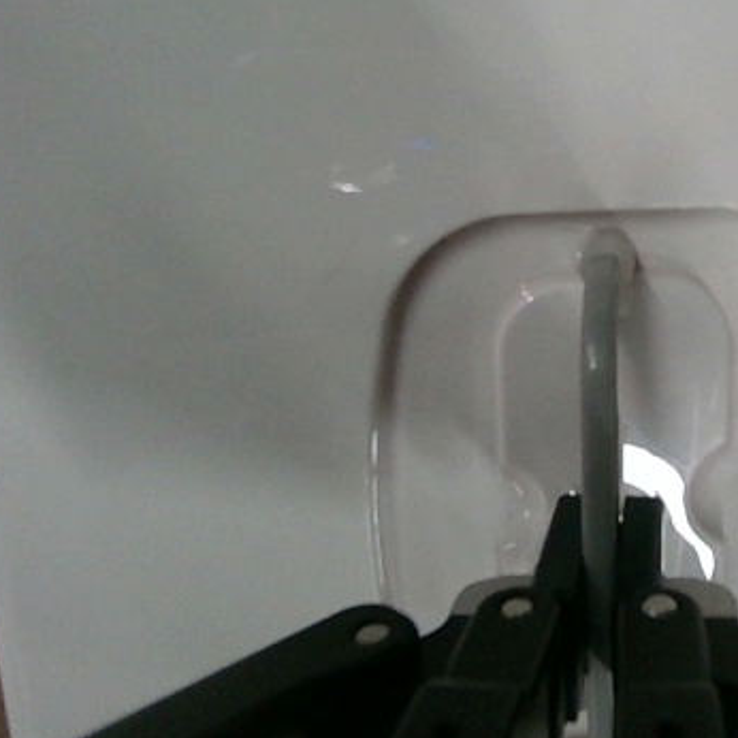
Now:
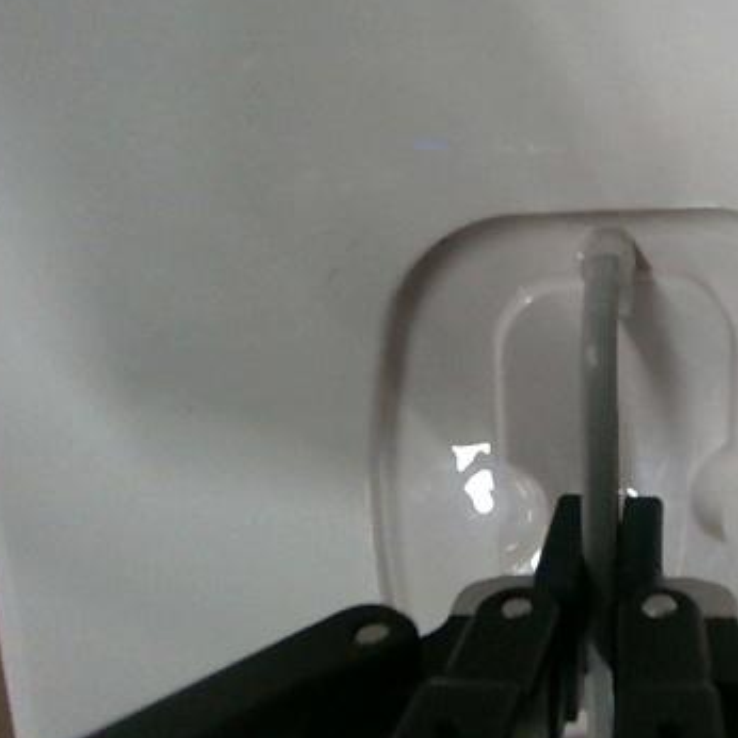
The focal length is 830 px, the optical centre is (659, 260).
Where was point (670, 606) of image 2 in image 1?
on the gripper
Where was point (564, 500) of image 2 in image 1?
on the gripper
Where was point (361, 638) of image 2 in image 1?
on the gripper
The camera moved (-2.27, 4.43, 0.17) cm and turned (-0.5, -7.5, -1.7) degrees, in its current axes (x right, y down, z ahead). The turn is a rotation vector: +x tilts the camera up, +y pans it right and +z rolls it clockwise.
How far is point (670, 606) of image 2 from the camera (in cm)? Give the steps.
Match in image 1: it moves with the camera, so can't triangulate
Depth by eye ~ 11.8 cm
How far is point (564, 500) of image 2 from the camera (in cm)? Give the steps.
Match in image 1: it moves with the camera, so can't triangulate
Depth by eye ~ 15.8 cm
